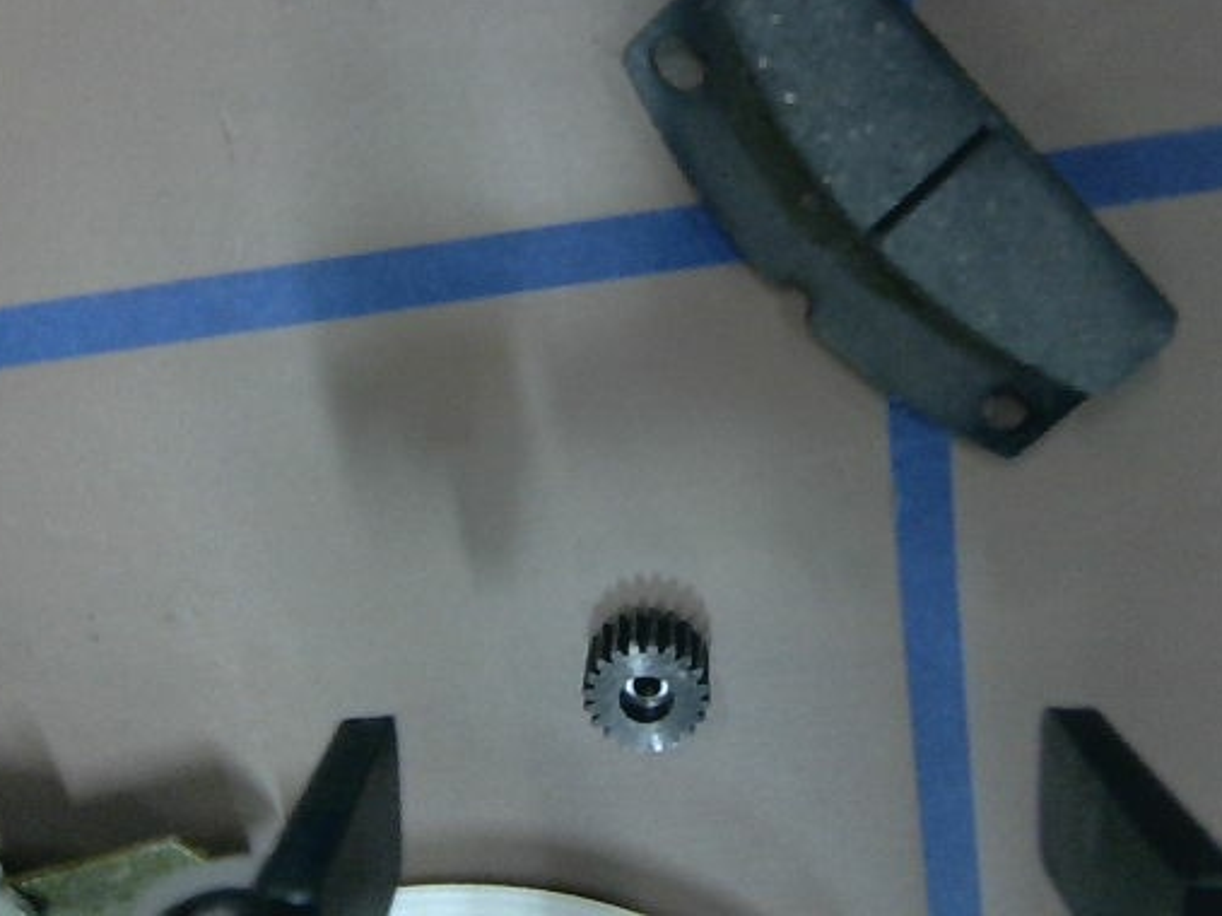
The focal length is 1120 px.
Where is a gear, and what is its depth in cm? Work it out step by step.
Pixel: (649, 661)
Endpoints: (647, 608), (647, 750)
Size in the image = 750 - 608 = 142 px
Actual size ~ 2.4 cm
Distance from the camera = focal length * actual size / size in the image = 1120 * 2.4 / 142 = 18.9 cm
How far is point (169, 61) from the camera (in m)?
0.17
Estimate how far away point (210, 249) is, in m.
0.18
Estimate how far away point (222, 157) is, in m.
0.17
